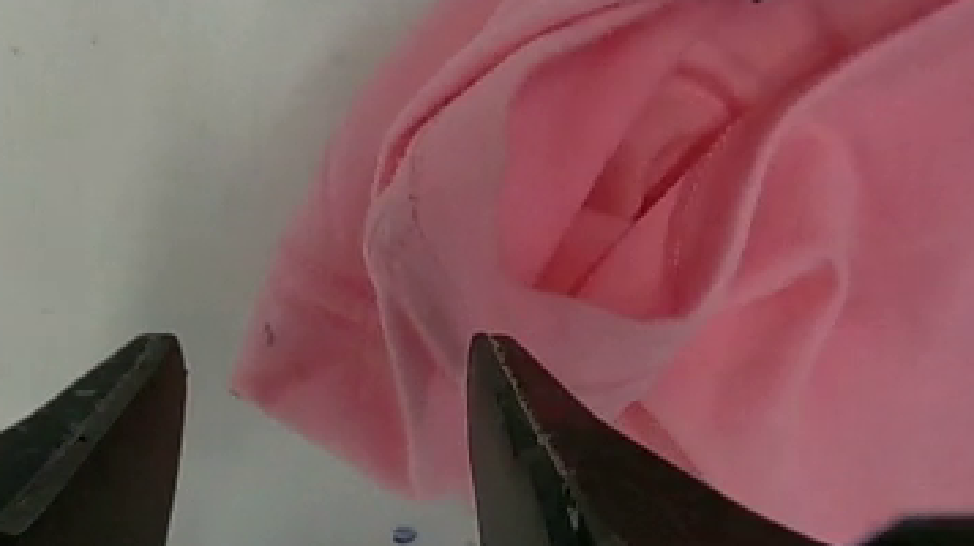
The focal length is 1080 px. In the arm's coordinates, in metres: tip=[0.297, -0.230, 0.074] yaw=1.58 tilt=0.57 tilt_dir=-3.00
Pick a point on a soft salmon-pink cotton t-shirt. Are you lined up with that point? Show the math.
Soft salmon-pink cotton t-shirt: pixel (871, 225)
Where the gripper would land: (344, 238)
Error right in the image ~ 0.092 m
Error up in the image ~ 0.003 m
Image right, in the arm's axes = (cos(yaw), sin(yaw)) = (cos(1.58), sin(1.58)) = (-0.009, 1.000)
Image up, in the arm's axes = (-sin(yaw), cos(yaw)) = (-1.000, -0.009)
Move = error right * image right + error up * image up = 0.092 * (-0.009, 1.000) + 0.003 * (-1.000, -0.009) = (-0.004, 0.092) m
New position = tip + move = (0.297, -0.230) + (-0.004, 0.092) = (0.293, -0.138) m
Length of the move = sqrt((-0.004)**2 + 0.092**2) = 0.092 m
Lined up (within 0.02 m)? 0.092 >= 0.02, so no
